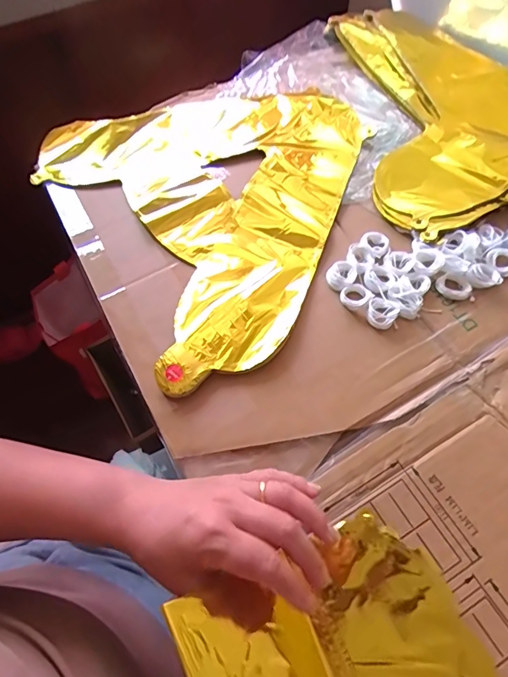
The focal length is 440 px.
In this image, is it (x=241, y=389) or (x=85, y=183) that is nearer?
(x=241, y=389)

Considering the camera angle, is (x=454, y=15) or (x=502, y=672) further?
(x=454, y=15)

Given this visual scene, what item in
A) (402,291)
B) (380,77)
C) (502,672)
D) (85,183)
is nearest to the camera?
(502,672)

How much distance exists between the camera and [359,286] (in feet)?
1.349

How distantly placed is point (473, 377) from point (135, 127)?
0.489 meters

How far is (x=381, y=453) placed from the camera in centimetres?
35.0

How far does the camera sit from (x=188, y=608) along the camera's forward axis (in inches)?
9.92

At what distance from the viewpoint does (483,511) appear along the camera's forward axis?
1.066ft

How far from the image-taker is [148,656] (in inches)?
13.89

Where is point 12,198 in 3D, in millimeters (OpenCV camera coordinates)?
(-367, -213, 662)

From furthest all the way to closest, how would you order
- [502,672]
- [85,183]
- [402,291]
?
1. [85,183]
2. [402,291]
3. [502,672]

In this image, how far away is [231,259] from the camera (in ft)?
1.444

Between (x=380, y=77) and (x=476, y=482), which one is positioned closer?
(x=476, y=482)

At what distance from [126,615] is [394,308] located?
357 mm

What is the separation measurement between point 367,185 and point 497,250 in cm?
15.1

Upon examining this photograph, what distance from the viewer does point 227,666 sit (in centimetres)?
24.2

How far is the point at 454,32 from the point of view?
67.5 centimetres

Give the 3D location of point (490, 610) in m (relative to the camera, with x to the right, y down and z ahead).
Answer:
(0.159, 0.184, 0.299)

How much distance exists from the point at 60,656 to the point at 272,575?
0.161 metres

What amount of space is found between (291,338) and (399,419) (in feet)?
0.372

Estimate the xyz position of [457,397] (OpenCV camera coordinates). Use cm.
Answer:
(17.0, 4.9, 36.6)

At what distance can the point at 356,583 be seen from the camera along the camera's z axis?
0.301 meters

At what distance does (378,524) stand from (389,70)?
22.69 inches
